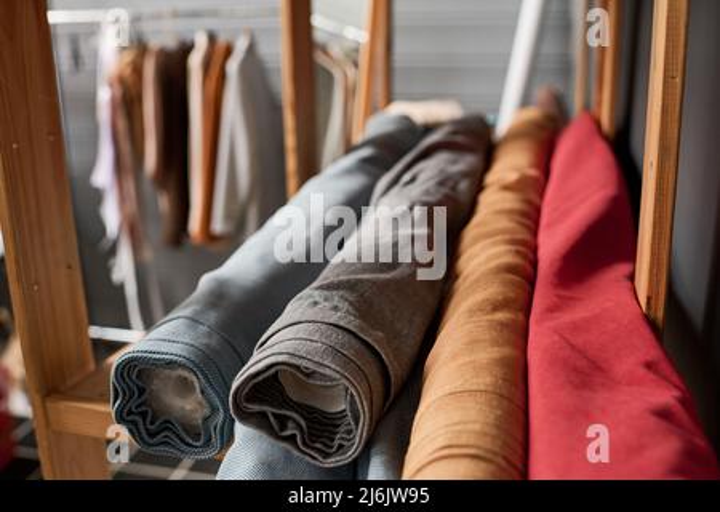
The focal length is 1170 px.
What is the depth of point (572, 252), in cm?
200.0
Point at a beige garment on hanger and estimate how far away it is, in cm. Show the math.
Position in the image: (197, 117)
Edge pixels: (191, 231), (200, 32)
Size in pixels = sqrt((200 - 191)^2 + (231 - 32)^2) = 199 px
Actual size ≈ 63.9 cm
Depth = focal length * actual size / size in pixels = 1170 * 63.9 / 199 = 375.7 cm
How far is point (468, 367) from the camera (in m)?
1.76
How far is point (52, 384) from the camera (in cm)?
219.3
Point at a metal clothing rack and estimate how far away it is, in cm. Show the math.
Position in the image: (196, 13)
Edge pixels: (48, 13), (365, 32)
Size in pixels = sqrt((365 - 48)^2 + (32 - 13)^2) = 318 px
Actual size ≈ 109.1 cm
Depth = focal length * actual size / size in pixels = 1170 * 109.1 / 318 = 401.4 cm
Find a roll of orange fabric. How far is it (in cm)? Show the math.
Position in the image: (487, 324)
Edge pixels: (455, 477), (528, 109)
Size in pixels = sqrt((528 - 455)^2 + (477 - 109)^2) = 375 px
Actual size ≈ 58.6 cm
Depth = focal length * actual size / size in pixels = 1170 * 58.6 / 375 = 182.8 cm
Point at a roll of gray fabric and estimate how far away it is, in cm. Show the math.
Position in the image: (365, 309)
Edge pixels: (285, 444), (480, 117)
Size in pixels = sqrt((480 - 285)^2 + (444 - 117)^2) = 381 px
Actual size ≈ 59.7 cm
Depth = focal length * actual size / size in pixels = 1170 * 59.7 / 381 = 183.3 cm
